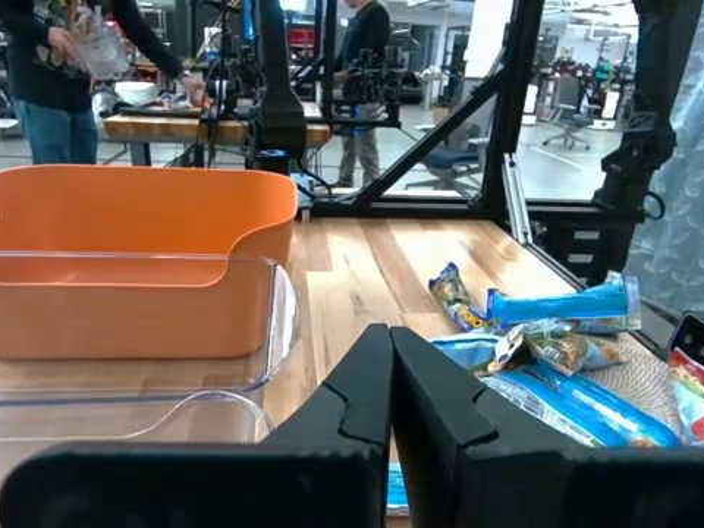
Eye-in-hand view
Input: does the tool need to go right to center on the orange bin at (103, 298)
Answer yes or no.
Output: No
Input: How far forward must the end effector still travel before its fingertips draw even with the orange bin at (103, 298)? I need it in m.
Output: Looks like 0.218 m.
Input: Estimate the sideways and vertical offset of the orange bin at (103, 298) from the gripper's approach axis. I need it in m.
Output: You'd move 0.192 m left and 0.082 m down.
